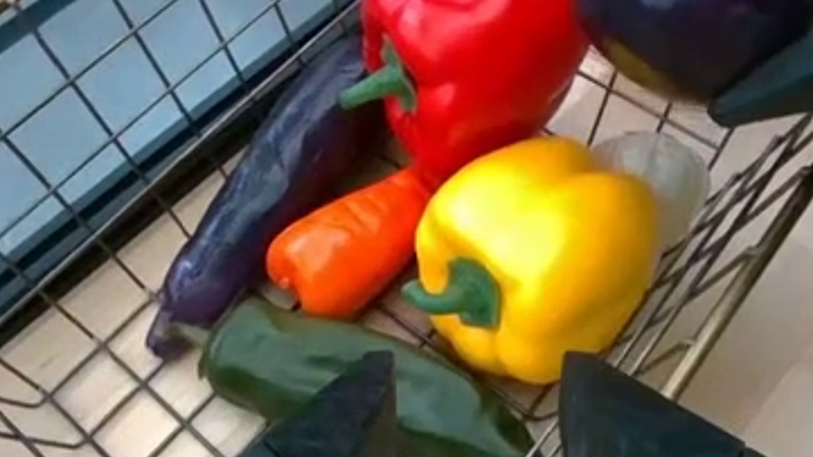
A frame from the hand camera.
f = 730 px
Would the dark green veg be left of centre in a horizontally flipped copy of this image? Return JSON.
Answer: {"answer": "no"}
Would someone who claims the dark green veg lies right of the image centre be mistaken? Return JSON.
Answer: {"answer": "yes"}
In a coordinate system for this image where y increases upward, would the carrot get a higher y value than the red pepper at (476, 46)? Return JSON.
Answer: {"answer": "no"}
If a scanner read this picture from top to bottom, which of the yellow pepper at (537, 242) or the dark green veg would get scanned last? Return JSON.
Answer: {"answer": "the dark green veg"}
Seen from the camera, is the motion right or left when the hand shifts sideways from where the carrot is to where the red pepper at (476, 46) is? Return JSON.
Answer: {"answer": "right"}
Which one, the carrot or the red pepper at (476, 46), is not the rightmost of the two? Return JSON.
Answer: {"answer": "the carrot"}
